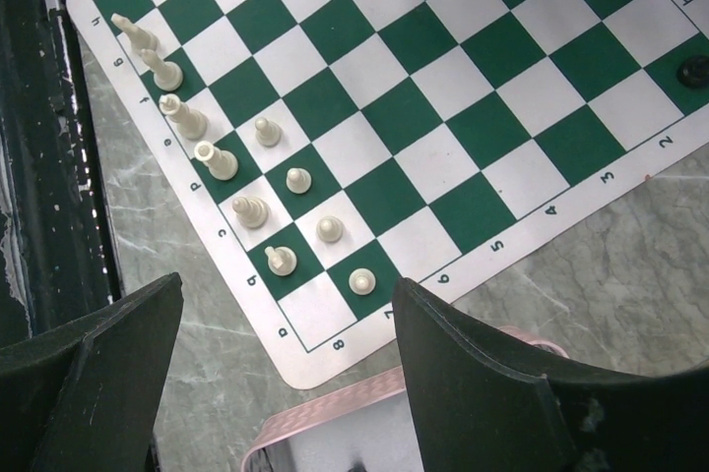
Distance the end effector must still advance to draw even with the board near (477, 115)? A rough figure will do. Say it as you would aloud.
Fourteen centimetres
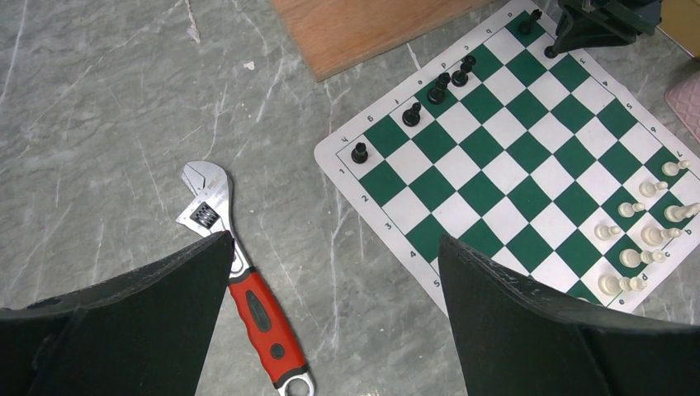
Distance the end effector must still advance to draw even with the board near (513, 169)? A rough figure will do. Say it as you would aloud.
Nineteen centimetres
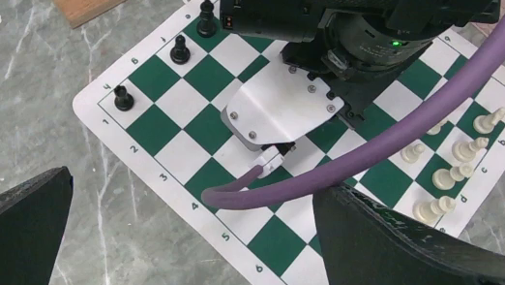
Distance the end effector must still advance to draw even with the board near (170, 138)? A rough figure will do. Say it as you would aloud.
Fifteen centimetres
